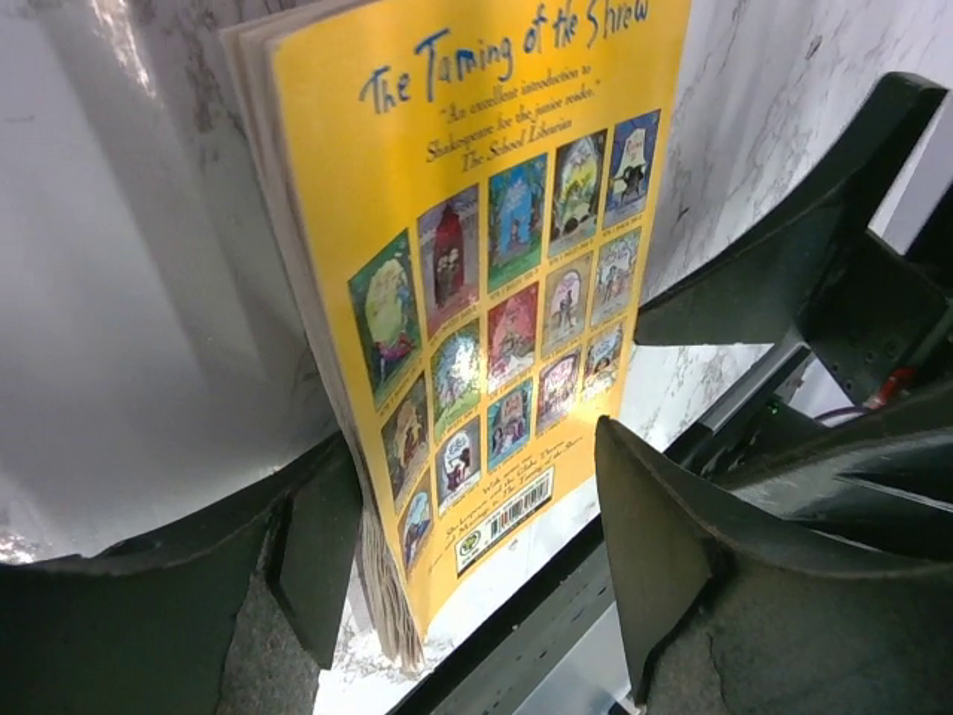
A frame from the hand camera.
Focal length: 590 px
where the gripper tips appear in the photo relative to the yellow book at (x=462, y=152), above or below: Below.
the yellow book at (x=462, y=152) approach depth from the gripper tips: 2.6 centimeters.
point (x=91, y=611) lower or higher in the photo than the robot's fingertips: Lower.
